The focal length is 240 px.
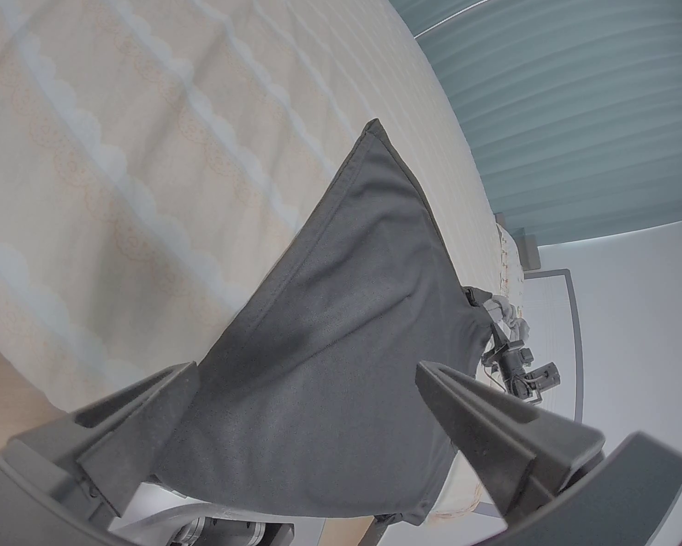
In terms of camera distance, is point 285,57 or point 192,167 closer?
point 192,167

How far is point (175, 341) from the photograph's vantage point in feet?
0.369

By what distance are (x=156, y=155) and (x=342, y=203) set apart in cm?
16.1

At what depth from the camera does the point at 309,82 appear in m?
0.205

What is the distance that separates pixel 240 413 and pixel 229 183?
0.152 m

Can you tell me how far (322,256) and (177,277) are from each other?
0.112 meters

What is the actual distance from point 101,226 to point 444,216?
0.533 meters

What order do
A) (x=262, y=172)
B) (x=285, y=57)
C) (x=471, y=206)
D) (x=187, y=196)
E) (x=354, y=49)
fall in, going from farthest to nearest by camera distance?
(x=471, y=206), (x=354, y=49), (x=285, y=57), (x=262, y=172), (x=187, y=196)

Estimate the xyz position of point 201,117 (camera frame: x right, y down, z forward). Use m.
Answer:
(-0.091, -0.103, 0.122)

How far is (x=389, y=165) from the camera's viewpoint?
0.984 feet

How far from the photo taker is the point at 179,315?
0.377ft

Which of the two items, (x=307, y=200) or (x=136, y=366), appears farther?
(x=307, y=200)

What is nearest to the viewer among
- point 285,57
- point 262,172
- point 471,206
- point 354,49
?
point 262,172

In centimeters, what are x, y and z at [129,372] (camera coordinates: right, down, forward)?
(-10.8, 5.6, 9.2)

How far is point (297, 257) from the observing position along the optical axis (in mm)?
177

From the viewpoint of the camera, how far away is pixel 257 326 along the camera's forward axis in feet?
0.489

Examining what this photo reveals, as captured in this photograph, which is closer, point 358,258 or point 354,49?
point 358,258

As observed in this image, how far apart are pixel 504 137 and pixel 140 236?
181.0 centimetres

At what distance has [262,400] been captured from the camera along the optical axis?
0.148 meters

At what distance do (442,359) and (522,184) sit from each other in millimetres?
1652

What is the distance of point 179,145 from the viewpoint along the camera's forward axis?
113 mm

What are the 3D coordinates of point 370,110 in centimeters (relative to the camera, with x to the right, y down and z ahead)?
(4.9, -22.9, 29.7)

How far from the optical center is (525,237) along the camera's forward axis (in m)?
1.643
